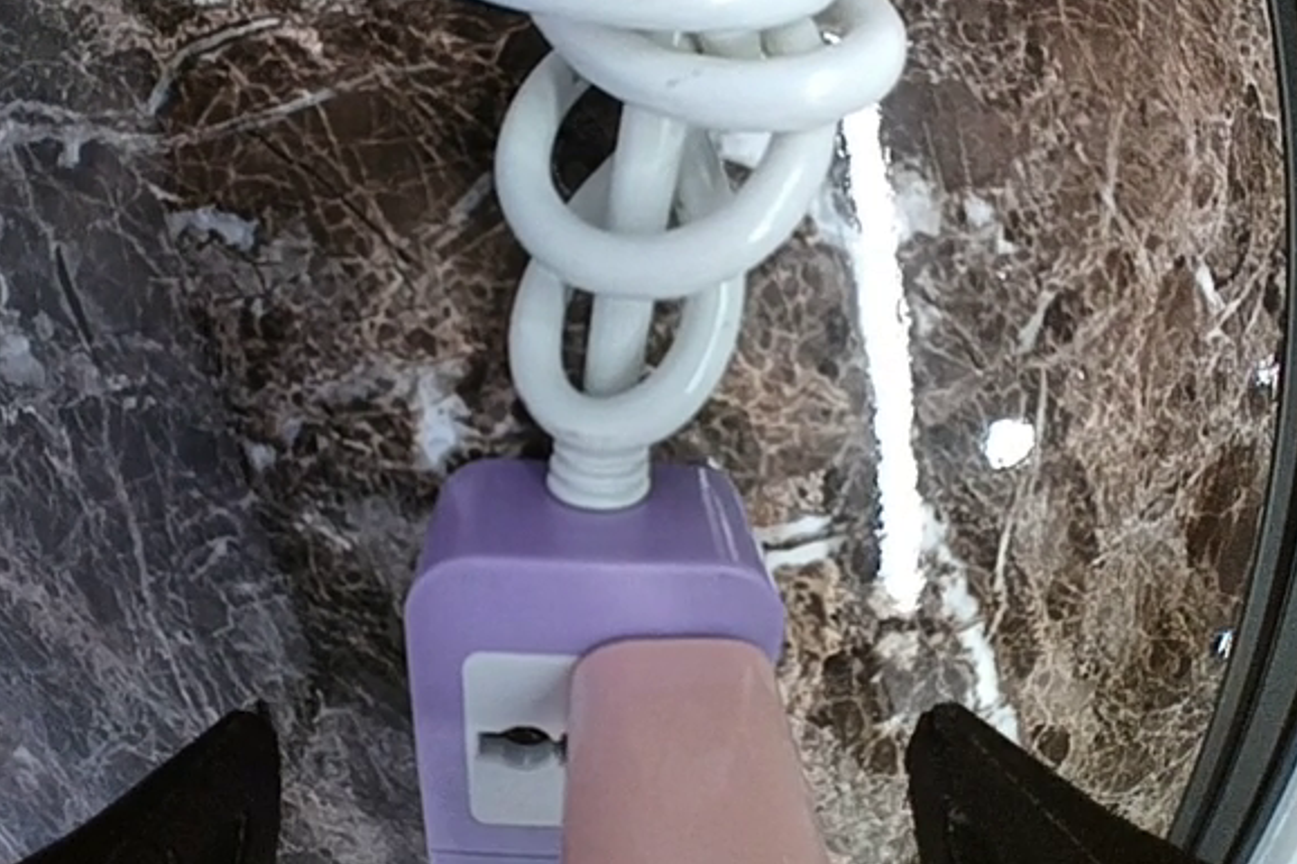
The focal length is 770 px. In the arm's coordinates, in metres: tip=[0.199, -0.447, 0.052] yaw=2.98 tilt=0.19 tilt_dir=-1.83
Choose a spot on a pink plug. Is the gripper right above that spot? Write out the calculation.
Pink plug: pixel (683, 779)
Going straight down, the gripper lands at: (597, 625)
Offset right in the picture ≈ 0.007 m
Offset up in the picture ≈ 0.018 m, after correcting for the viewing angle (in raw pixels, the point is below the landing spot)
Picture right, in the arm's axes = (cos(yaw), sin(yaw)) = (cos(2.98), sin(2.98)) = (-0.987, 0.161)
Picture up, in the arm's axes = (-sin(yaw), cos(yaw)) = (-0.161, -0.987)
Move = offset right × picture right + offset up × picture up = 0.007 × (-0.987, 0.161) + 0.018 × (-0.161, -0.987) = (-0.010, -0.017) m
Target = tip + move = (0.199, -0.447) + (-0.010, -0.017) = (0.189, -0.464) m
Length of the move = √((-0.010)² + (-0.017)²) = 0.01972 m
Lined up (within 0.02 m)? 0.01972 < 0.02, so yes
